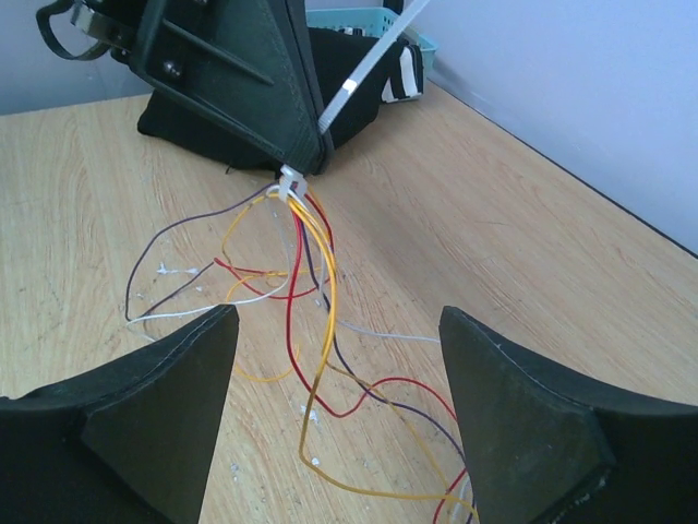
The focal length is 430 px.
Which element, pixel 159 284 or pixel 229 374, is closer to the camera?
pixel 229 374

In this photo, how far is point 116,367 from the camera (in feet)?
0.294

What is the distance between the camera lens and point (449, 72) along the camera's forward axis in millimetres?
767

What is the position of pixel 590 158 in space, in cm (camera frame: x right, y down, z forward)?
(32.9, -14.6, 58.5)

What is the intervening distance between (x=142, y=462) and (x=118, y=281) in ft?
1.187

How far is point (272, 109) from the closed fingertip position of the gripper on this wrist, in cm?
8.5

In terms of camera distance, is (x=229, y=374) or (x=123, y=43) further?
(x=123, y=43)

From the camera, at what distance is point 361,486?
287 millimetres

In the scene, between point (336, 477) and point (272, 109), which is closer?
point (272, 109)

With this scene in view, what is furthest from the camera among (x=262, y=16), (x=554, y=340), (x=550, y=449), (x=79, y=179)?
(x=79, y=179)

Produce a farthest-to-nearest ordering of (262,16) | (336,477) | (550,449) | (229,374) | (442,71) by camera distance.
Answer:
1. (442,71)
2. (336,477)
3. (262,16)
4. (229,374)
5. (550,449)

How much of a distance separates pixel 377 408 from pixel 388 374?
3.1cm

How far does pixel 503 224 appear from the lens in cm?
49.3

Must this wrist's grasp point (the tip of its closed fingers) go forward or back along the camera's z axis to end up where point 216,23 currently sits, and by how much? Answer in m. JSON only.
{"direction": "forward", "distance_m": 0.019}

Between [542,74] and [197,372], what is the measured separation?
66.1cm

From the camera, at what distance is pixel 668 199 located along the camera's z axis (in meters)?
0.515

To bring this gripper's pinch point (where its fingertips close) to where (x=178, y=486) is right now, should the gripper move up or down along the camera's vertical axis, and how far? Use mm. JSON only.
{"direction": "down", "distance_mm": 34}

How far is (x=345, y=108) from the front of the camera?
1.786 feet

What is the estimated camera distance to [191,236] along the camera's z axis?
447 mm

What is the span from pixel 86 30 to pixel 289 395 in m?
0.260

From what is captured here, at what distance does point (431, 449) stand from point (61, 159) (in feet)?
1.774

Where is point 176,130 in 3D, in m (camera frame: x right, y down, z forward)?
(-0.227, -0.173, 0.551)

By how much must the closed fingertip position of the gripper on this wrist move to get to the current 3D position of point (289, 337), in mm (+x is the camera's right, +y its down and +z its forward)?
(-47, 44, 216)

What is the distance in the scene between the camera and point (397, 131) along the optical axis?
629mm

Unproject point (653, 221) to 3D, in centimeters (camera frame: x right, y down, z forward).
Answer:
(38.2, -5.5, 53.5)

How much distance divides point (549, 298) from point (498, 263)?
0.197 ft

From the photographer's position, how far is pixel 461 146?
60.9cm
